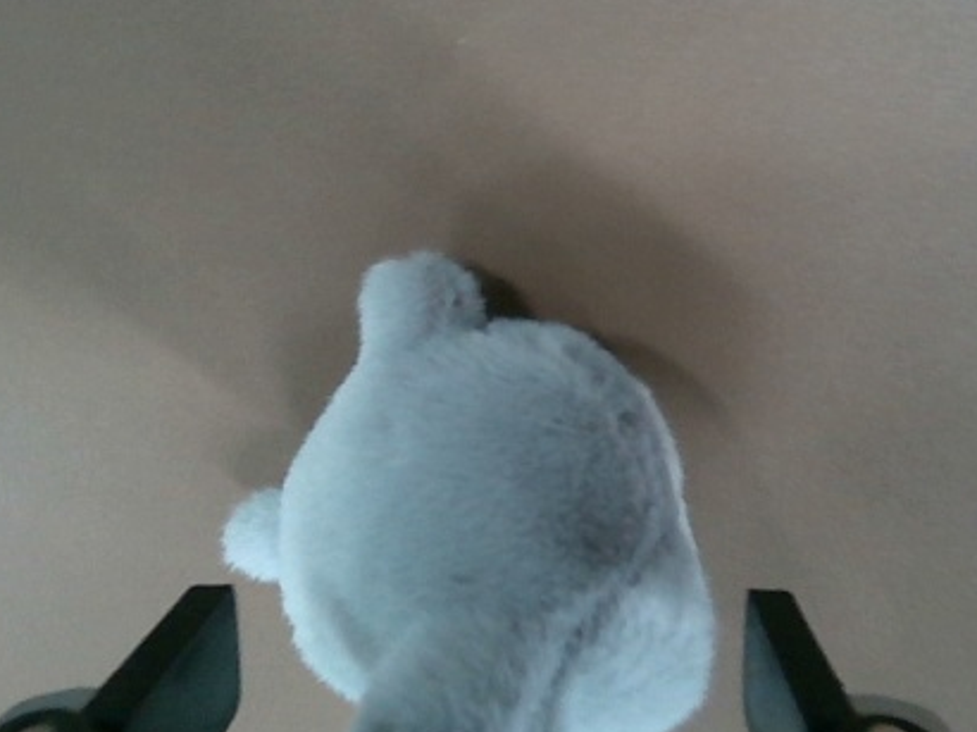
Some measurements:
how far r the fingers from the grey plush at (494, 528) 35 mm.
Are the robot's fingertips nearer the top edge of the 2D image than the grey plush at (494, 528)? No.
